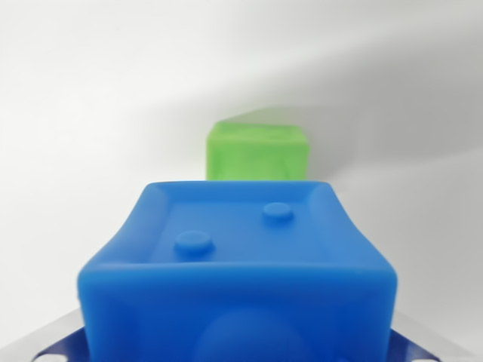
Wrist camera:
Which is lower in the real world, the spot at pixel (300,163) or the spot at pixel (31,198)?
spot at pixel (31,198)

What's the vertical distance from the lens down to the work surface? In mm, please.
245

